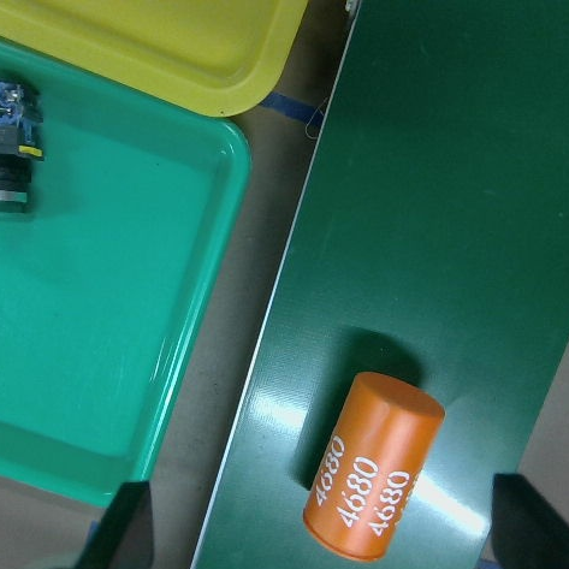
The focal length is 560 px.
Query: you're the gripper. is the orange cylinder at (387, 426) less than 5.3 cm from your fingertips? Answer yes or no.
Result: no
